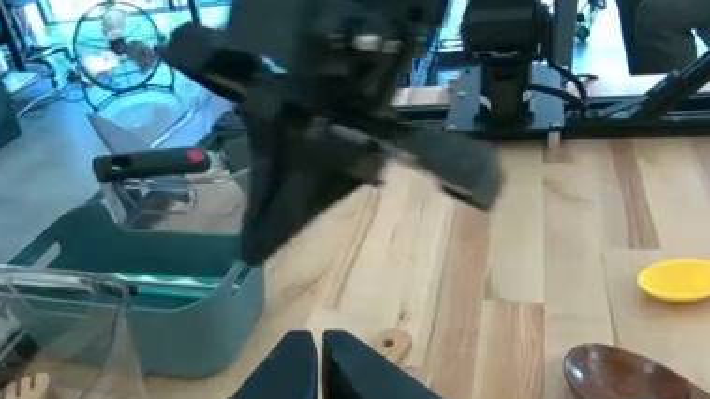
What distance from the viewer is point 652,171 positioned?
0.635 meters

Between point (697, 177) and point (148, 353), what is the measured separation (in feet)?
1.715

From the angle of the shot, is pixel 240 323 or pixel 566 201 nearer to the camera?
pixel 240 323

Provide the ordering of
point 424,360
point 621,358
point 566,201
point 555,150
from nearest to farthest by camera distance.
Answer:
point 621,358 < point 424,360 < point 566,201 < point 555,150

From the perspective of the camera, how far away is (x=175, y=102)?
3668 millimetres

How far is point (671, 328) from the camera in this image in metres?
0.445

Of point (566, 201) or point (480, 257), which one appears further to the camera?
point (566, 201)

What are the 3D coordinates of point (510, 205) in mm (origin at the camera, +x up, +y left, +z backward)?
(-7, -146, -611)

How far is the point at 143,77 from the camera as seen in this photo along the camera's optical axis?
401.9cm

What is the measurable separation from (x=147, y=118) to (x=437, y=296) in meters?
3.280

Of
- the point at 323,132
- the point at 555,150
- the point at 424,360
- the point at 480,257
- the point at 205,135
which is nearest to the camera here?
the point at 323,132

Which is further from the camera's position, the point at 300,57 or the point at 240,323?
the point at 240,323

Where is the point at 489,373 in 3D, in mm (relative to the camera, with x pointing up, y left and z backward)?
(-119, -90, -420)

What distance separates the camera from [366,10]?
0.817 ft

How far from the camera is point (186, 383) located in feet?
1.424

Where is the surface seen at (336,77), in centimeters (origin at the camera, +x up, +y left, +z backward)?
(5.4, 0.9, -27.7)

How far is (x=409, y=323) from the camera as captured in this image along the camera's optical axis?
473 millimetres

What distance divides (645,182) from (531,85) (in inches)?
6.91

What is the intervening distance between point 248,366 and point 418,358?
12.6 centimetres

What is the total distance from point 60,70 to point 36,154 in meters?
1.309

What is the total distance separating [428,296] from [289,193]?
237 mm

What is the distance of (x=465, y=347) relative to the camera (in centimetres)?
44.4

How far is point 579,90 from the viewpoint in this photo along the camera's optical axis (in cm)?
75.7
